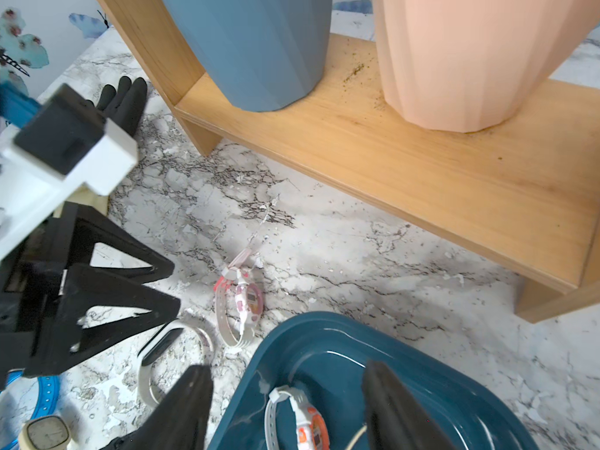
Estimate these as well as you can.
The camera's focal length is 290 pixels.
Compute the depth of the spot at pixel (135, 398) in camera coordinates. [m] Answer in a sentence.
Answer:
The spot at pixel (135, 398) appears at a camera distance of 0.252 metres.
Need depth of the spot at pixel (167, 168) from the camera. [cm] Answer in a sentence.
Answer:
The spot at pixel (167, 168) appears at a camera distance of 35.8 centimetres.
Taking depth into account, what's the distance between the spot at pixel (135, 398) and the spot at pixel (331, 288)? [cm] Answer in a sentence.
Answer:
The actual distance between the spot at pixel (135, 398) and the spot at pixel (331, 288) is close to 19.7 centimetres.
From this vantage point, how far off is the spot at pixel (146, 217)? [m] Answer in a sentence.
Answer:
In camera coordinates, the spot at pixel (146, 217) has a depth of 0.331 metres.
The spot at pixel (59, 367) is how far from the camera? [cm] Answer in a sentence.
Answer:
The z-distance from the camera to the spot at pixel (59, 367) is 15.8 centimetres.
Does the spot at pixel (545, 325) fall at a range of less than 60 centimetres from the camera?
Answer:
Yep.
